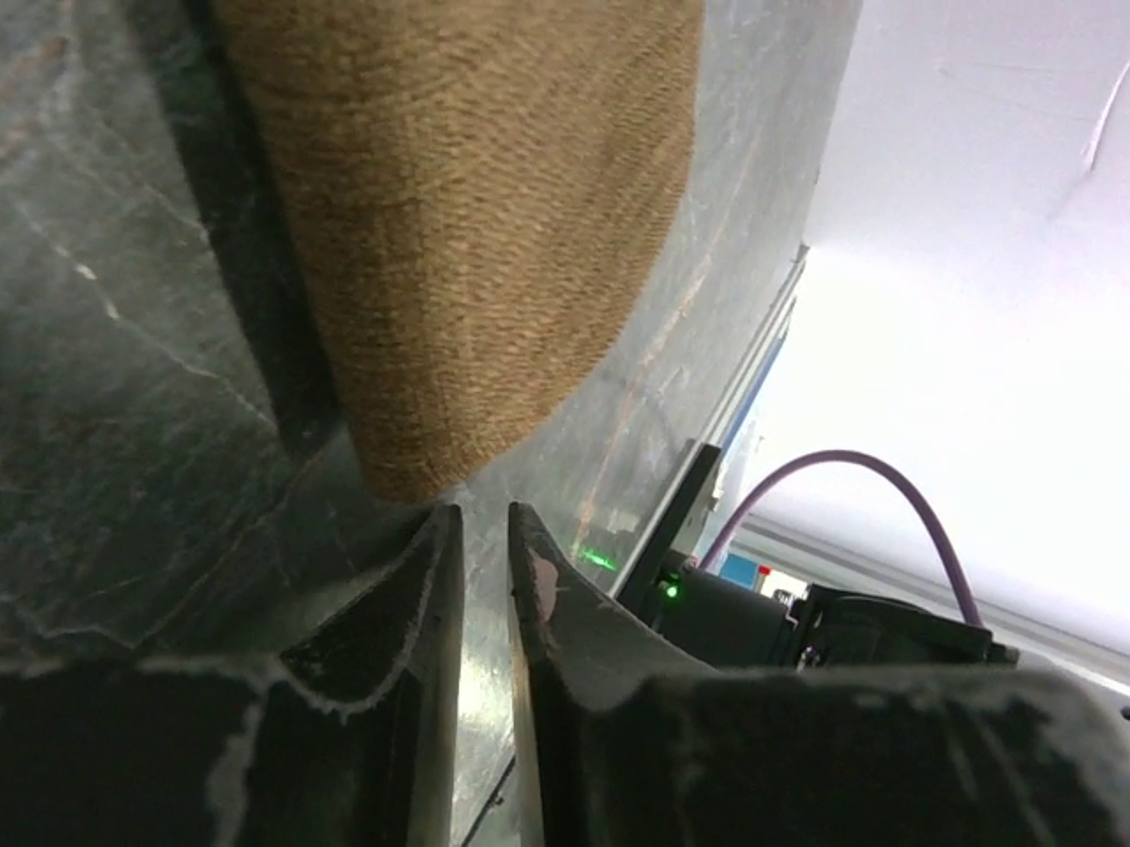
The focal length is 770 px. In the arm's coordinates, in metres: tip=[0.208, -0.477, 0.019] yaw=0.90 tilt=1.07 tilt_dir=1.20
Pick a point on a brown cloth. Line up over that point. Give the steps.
Brown cloth: at (477, 122)
Going straight down, the gripper lands at: (451, 509)
Error right in the picture ≈ -0.032 m, ignoring height (the point only appears right of the landing spot because of the viewpoint)
Error up in the picture ≈ 0.083 m
Picture right, in the arm's axes = (cos(yaw), sin(yaw)) = (cos(0.90), sin(0.90)) = (0.622, 0.783)
Picture up, in the arm's axes = (-sin(yaw), cos(yaw)) = (-0.783, 0.622)
Move = error right × picture right + error up × picture up = -0.032 × (0.622, 0.783) + 0.083 × (-0.783, 0.622) = (-0.085, 0.027) m
Goal = tip + move = (0.208, -0.477) + (-0.085, 0.027) = (0.123, -0.450) m
Length of the move = √((-0.085)² + 0.027²) = 0.089 m
Lined up before moving (within 0.02 m)? 0.089 ≥ 0.02, so no
